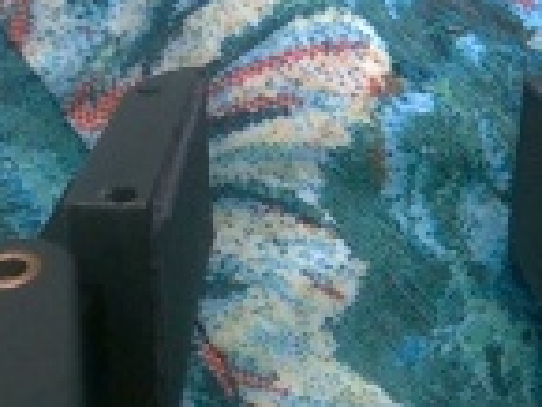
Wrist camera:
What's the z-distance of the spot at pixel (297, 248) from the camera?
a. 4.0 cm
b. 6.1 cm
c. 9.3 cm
c
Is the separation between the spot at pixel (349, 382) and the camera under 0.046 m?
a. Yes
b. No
b
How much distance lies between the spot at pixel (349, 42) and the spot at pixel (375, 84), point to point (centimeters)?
0.6 cm
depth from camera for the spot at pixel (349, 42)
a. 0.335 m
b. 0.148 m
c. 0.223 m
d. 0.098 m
d
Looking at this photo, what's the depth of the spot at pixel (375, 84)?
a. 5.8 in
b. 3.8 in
b
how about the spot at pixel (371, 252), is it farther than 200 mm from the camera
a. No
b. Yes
a
